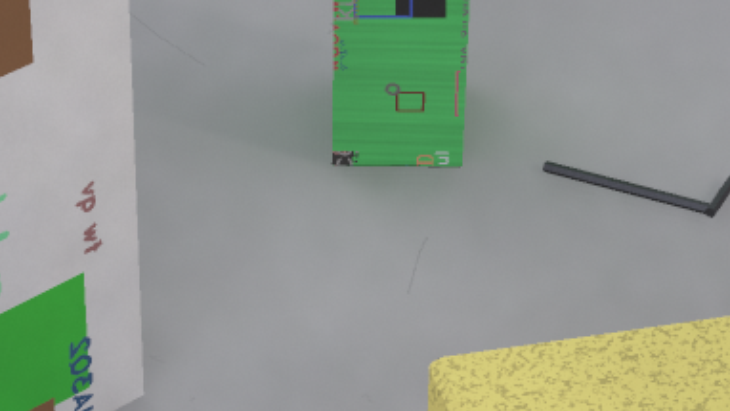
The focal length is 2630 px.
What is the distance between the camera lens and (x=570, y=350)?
1.981 feet

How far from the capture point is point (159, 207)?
71.8 centimetres

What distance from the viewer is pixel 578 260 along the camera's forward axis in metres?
0.70

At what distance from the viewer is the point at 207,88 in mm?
771
